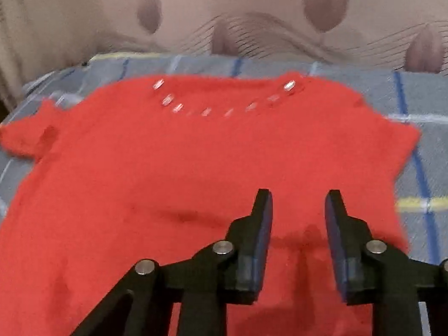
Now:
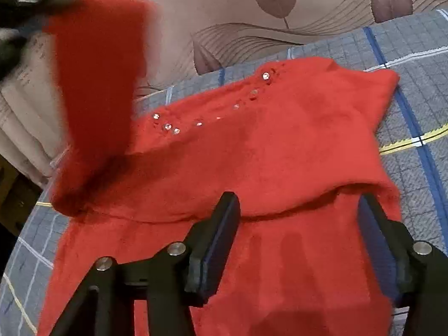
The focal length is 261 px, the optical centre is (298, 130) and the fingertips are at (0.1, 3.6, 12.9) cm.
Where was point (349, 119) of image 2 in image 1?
[366, 160]
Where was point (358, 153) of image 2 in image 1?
[371, 198]
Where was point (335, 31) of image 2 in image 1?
[364, 63]
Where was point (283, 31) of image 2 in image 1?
[316, 44]
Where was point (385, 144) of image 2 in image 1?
[397, 198]
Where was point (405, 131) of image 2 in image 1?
[416, 191]
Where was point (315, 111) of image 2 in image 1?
[334, 140]
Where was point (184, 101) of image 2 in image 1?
[190, 78]
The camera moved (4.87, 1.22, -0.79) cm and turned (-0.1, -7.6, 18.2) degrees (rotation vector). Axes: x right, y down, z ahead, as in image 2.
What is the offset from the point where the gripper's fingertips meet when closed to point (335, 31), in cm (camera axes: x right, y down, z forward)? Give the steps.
In image 1: (364, 63)
Lens distortion: small
With the camera's turn undone = (364, 63) rotated by (0.1, 7.6, -18.2) degrees = (376, 36)
Shift in x = 376 - 335 = 41 px
Pixels from centre = 376 - 298 = 78 px
Depth = (focal length * move right - pixels from centre * move ahead) / shift = (261 * 4.87 - 78 * (-0.79)) / 41 = (1271.07 - (-61.62)) / 41 = 1332.69 / 41 = 32.5 cm
Right of the camera ~ 4.9 cm
Down from the camera ~ -13.0 cm
Offset = (right, down, depth) - fingertips = (4.9, -13.0, 32.5) - (0.1, 3.6, 12.9) = (4.8, -16.6, 19.6) cm
Would the fingertips close on that exact spot? no
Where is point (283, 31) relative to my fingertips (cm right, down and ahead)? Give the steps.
In image 1: (316, 44)
Lens distortion: small
With the camera's turn undone = (316, 44) rotated by (0.1, 7.6, -18.2) degrees = (322, 36)
Shift in x = 322 - 283 = 39 px
Pixels from centre = 322 - 298 = 24 px
Depth = (focal length * move right - pixels from centre * move ahead) / shift = (261 * 4.87 - 24 * (-0.79)) / 39 = (1271.07 - (-18.96)) / 39 = 1290.03 / 39 = 33.1 cm
Right of the camera ~ -2.0 cm
Down from the camera ~ -13.2 cm
Offset = (right, down, depth) - fingertips = (-2.0, -13.2, 33.1) - (0.1, 3.6, 12.9) = (-2.1, -16.8, 20.2) cm
Would the fingertips close on that exact spot? no
